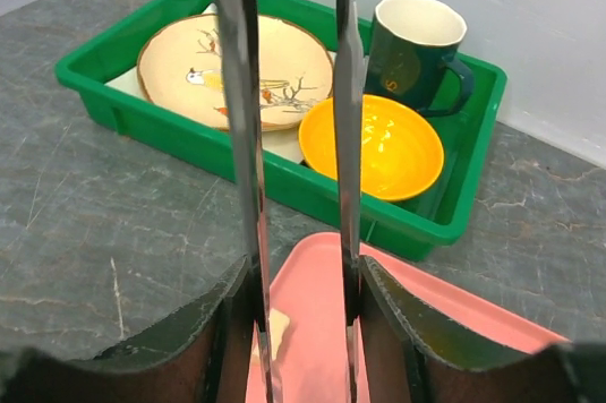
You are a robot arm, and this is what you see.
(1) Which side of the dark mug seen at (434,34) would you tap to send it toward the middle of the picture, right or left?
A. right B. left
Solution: A. right
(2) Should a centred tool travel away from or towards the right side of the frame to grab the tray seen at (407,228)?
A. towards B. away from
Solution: A. towards
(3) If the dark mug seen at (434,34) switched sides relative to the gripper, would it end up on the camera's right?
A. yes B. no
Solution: B. no
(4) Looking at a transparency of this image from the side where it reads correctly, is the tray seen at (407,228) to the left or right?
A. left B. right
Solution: B. right
